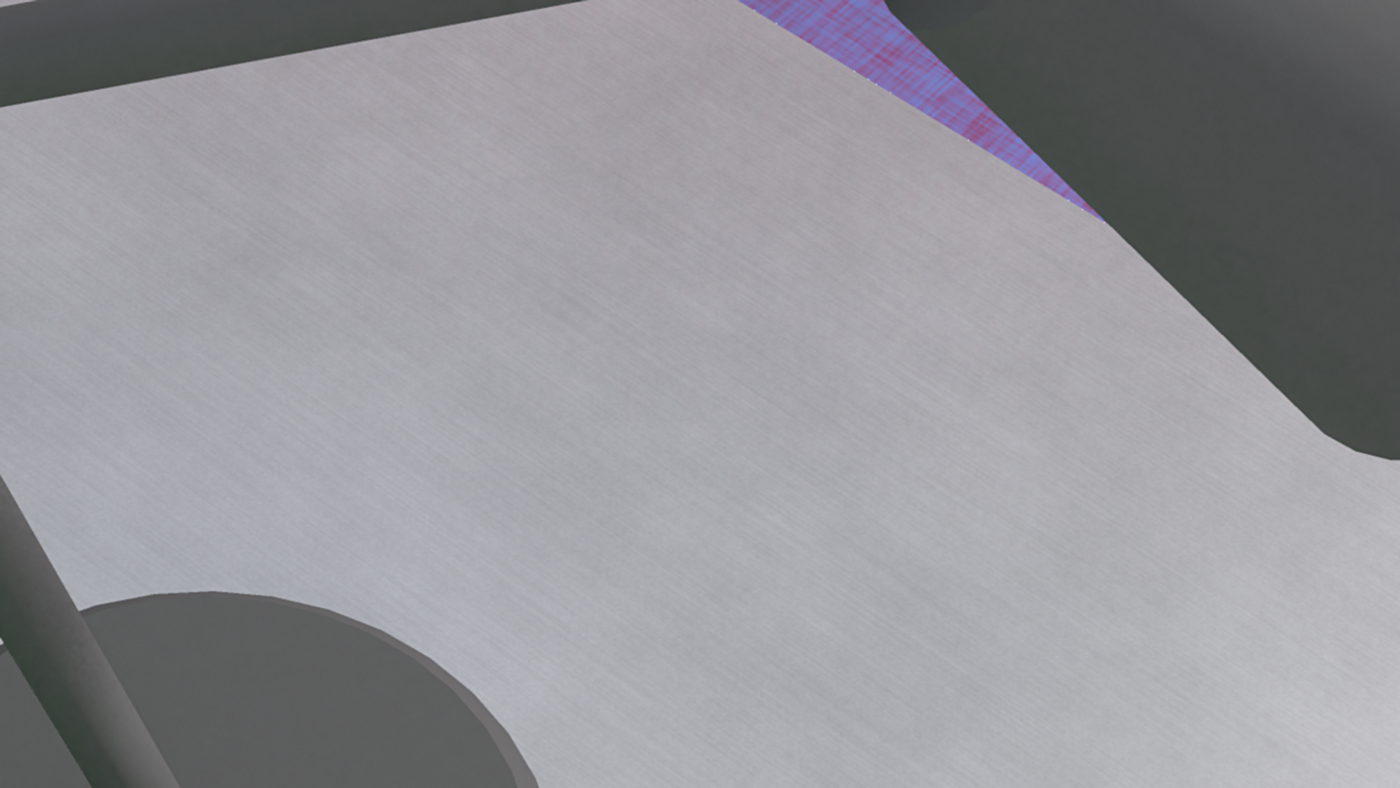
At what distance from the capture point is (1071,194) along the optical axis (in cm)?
187.6

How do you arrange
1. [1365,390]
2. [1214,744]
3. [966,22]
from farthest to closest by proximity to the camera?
[1214,744]
[1365,390]
[966,22]

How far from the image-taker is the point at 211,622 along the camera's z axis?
1.864 ft

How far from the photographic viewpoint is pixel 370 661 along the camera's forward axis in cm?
56.7

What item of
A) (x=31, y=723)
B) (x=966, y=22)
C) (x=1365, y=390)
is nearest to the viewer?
(x=966, y=22)

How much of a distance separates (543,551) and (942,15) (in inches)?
9.65

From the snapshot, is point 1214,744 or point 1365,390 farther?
point 1214,744

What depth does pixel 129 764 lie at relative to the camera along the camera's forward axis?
0.506 meters

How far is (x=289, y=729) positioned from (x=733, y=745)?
0.082m

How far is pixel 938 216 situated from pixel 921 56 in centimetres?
126.7

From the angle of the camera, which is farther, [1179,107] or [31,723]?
[31,723]

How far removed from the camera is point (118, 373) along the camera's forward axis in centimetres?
62.6

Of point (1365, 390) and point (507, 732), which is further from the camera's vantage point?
point (507, 732)

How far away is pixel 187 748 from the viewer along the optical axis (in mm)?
550

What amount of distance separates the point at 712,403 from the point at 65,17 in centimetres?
26.4

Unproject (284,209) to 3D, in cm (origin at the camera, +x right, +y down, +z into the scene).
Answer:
(-8.4, -3.7, 65.9)

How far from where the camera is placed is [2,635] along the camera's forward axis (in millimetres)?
479

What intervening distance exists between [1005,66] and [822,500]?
250 millimetres

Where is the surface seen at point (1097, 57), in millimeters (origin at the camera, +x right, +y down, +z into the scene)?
(46, -39, 380)

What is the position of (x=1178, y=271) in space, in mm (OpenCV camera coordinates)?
(60, -15, 411)

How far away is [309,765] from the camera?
551mm

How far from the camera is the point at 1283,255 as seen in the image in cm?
39.7

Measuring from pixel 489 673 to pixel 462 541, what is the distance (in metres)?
0.031
